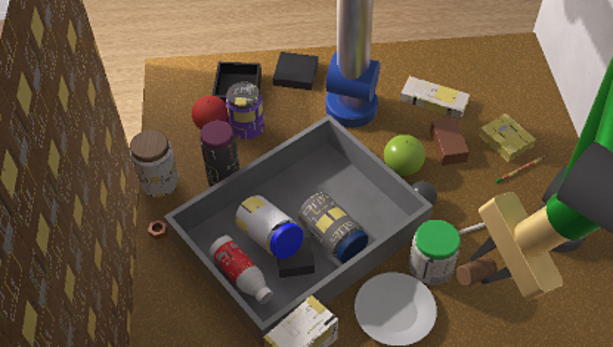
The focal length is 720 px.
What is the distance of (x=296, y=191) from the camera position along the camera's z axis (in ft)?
4.797

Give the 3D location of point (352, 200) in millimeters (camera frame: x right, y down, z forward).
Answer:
(91, 53, 1447)

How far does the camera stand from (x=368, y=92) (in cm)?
148.5

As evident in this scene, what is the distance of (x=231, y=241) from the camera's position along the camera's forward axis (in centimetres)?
133.7

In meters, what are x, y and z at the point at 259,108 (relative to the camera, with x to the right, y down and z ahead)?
(-0.097, -0.133, 1.496)

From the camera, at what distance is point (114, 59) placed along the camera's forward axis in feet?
8.665

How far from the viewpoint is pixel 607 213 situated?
2.518 ft

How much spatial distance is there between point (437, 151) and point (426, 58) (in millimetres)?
290

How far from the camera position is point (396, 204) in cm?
143.8

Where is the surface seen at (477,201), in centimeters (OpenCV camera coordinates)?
(34.3, 5.6, 144.5)

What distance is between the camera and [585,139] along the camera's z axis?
1.150 meters

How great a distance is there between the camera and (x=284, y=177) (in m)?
1.483

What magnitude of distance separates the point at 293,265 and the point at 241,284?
4.00 inches

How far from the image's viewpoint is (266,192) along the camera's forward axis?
57.50 inches

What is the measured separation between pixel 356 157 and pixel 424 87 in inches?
10.34
